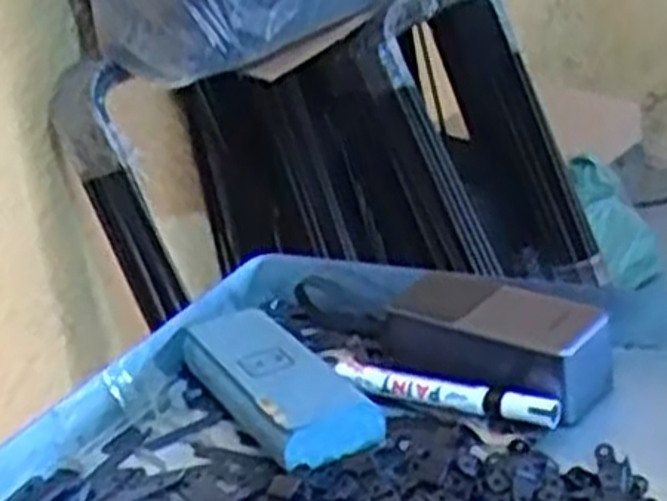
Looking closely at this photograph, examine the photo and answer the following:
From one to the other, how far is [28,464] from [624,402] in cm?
32.7

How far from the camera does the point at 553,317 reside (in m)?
0.601

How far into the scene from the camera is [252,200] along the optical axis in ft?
5.934

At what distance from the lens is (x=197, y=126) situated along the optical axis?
179.0cm

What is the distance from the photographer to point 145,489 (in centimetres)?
61.0

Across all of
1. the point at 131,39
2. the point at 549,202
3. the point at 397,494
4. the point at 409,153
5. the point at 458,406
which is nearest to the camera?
the point at 397,494

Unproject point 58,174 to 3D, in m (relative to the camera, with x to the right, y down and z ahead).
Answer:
(-0.375, -0.106, 1.589)

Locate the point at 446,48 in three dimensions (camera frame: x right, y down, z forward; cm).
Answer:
(18.9, -33.9, 184.8)

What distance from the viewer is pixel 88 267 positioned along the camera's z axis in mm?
1653

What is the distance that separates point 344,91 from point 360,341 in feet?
3.064

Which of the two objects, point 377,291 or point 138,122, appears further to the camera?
point 138,122

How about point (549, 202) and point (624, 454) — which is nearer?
point (624, 454)

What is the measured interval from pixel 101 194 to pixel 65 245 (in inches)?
5.70

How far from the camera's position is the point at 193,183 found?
1832mm

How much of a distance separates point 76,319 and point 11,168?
25.5 cm

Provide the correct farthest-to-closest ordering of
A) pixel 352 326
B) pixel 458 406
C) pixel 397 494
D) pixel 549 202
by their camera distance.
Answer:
pixel 549 202, pixel 352 326, pixel 458 406, pixel 397 494

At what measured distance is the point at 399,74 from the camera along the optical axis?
5.059 ft

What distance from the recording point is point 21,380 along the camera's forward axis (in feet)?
5.246

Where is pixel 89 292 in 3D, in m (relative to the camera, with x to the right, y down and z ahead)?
(-0.348, 0.060, 1.665)

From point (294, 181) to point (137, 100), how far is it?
25.7cm

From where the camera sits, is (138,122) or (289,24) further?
(138,122)

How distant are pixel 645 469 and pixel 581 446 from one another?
3.8 cm

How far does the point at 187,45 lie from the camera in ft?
4.515
